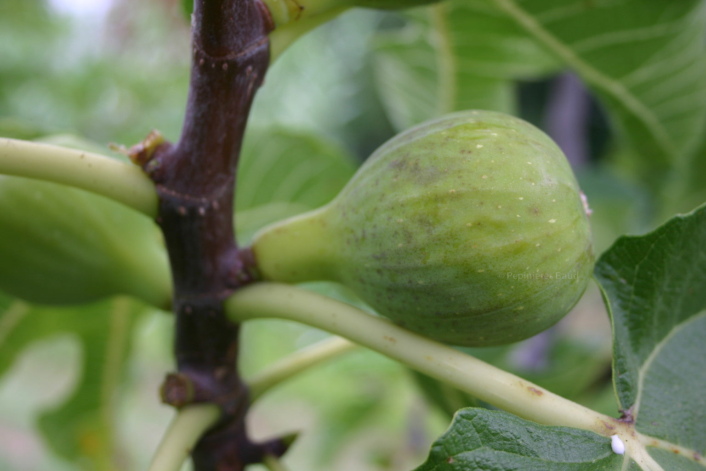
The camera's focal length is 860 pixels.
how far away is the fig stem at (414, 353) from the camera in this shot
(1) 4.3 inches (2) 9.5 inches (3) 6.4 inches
3
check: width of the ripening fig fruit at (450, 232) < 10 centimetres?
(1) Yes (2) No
1
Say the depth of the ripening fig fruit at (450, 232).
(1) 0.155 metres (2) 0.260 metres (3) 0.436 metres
1
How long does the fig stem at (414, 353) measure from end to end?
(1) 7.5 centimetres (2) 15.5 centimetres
1
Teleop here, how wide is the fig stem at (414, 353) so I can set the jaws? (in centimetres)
0.6 centimetres
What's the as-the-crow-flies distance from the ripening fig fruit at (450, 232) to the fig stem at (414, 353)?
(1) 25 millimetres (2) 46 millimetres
1
